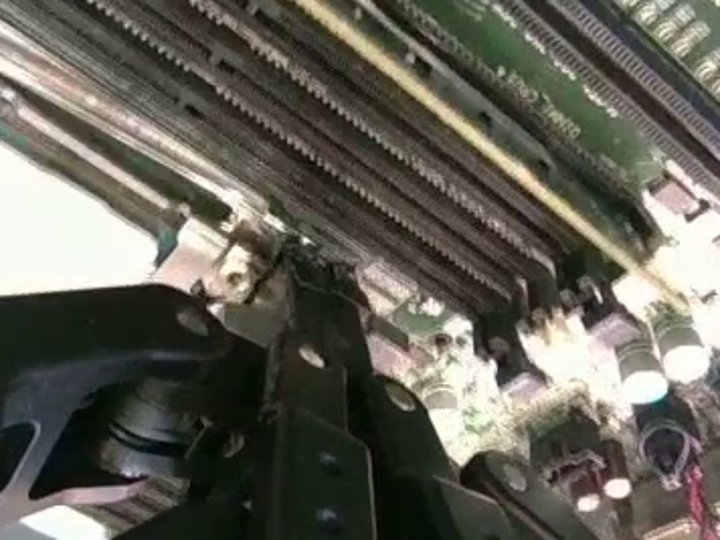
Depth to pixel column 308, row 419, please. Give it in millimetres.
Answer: 96 mm
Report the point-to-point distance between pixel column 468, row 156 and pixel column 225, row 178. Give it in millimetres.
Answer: 43 mm
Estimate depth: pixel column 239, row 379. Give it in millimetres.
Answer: 120 mm
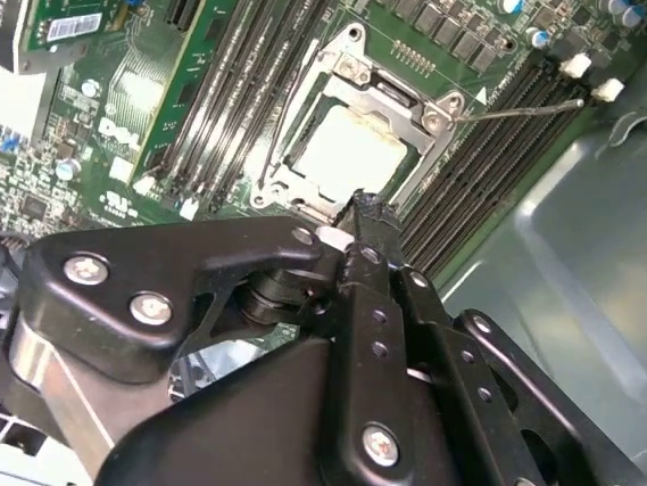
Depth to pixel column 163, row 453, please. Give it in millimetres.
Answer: 54 mm
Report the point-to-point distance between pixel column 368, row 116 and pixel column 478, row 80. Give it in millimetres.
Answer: 53 mm
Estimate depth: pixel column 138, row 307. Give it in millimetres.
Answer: 68 mm
